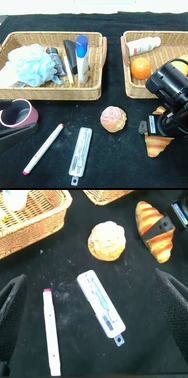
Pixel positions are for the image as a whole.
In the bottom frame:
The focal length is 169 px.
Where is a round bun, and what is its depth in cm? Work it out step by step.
Position in the image: (106, 241)
Edge pixels: (106, 221), (106, 260)
Size in the image = 260 - 221 = 39 px
Physical size: about 7.5 cm
Depth = focal length * physical size / size in the image = 169 * 7.5 / 39 = 32.5 cm
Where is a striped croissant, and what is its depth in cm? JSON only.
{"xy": [163, 243], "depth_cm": 36.8}
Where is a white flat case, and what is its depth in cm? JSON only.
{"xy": [101, 302], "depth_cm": 30.5}
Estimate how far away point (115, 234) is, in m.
0.315
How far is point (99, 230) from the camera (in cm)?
31.8
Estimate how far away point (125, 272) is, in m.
0.354
